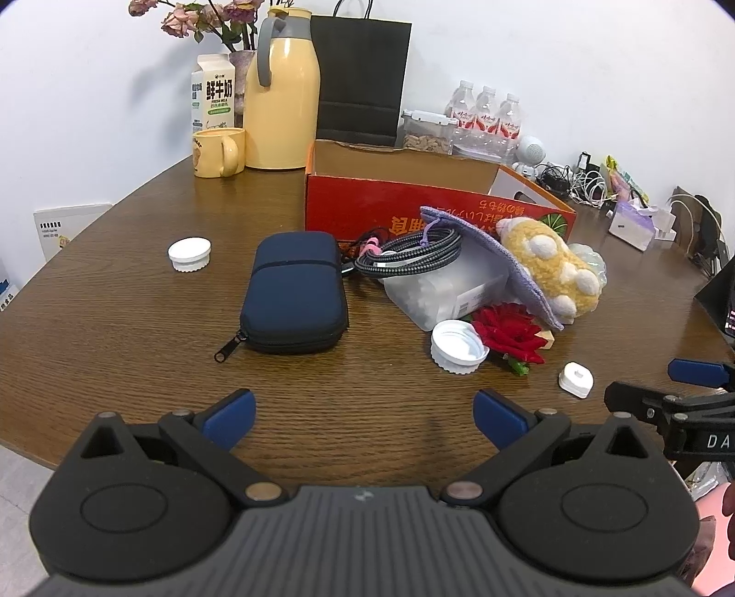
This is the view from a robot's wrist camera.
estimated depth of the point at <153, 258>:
30 centimeters.
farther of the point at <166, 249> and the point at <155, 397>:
The point at <166, 249>.
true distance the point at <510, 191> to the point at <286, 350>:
46 centimeters.
